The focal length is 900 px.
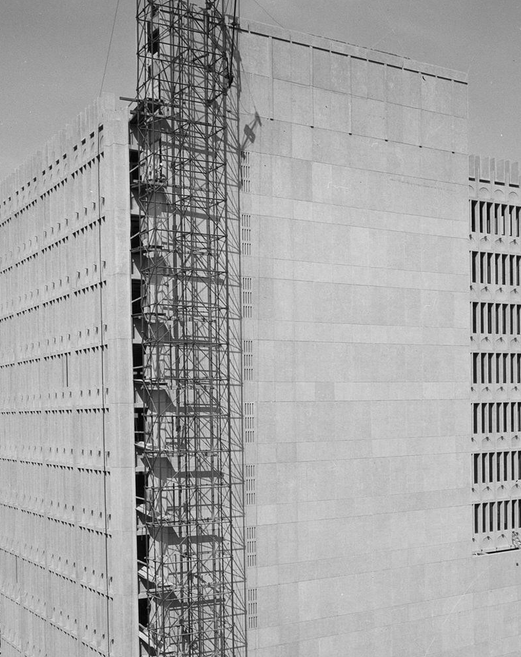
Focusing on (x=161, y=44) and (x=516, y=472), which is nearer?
(x=161, y=44)

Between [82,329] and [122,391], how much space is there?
4797mm

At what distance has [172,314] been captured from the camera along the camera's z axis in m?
36.2

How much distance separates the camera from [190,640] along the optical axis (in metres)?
34.9

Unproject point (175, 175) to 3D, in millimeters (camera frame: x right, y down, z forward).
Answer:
(-3387, -6044, 36768)

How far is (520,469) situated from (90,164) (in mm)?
26957

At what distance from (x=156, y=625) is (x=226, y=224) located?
1645cm

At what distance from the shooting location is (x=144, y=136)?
36953 millimetres

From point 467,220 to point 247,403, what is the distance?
16173mm

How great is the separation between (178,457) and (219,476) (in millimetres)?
2007

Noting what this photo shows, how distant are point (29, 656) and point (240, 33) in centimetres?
3203

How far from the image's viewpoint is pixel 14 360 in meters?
49.0

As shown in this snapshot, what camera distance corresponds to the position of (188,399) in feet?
120

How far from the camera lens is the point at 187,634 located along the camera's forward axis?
34876 mm

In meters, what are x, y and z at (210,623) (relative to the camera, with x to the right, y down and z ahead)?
(-2.04, 11.90, 35.70)

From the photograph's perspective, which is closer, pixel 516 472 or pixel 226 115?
pixel 226 115

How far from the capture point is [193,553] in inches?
1403

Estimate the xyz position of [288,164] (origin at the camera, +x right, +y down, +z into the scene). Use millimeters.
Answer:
(1226, -7053, 39961)

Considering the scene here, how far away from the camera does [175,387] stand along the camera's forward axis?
3603 centimetres

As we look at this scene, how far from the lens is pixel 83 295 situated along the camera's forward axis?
3885 centimetres

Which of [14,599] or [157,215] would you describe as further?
[14,599]
